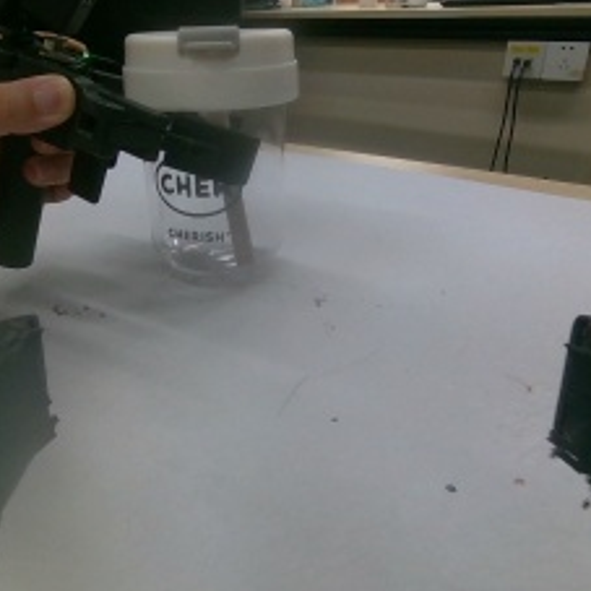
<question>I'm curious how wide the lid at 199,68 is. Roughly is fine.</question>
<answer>3 centimeters.</answer>
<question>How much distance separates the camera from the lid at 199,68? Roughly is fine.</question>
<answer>24 centimeters.</answer>
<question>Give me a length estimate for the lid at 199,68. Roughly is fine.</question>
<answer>8 centimeters.</answer>
